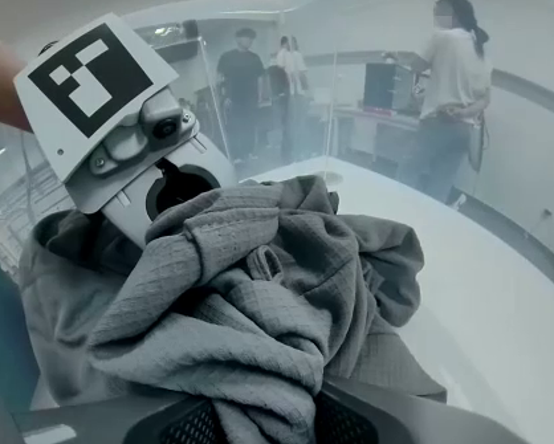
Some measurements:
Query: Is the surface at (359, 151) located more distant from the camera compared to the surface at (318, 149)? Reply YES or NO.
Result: NO
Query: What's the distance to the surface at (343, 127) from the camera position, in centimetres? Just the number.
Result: 85.8
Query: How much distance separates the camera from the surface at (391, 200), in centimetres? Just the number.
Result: 56.1
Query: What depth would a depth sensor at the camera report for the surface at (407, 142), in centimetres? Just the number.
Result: 67.1
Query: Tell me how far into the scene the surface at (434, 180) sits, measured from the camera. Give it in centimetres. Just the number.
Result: 61.0
